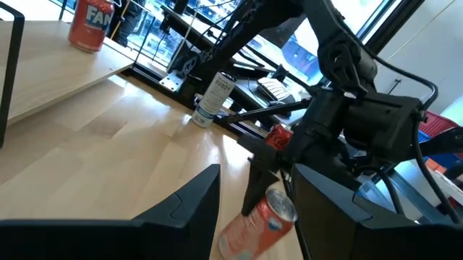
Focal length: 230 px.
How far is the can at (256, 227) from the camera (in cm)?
29.7
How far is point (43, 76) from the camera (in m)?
0.374
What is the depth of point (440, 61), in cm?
289.2
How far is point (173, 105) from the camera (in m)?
0.653
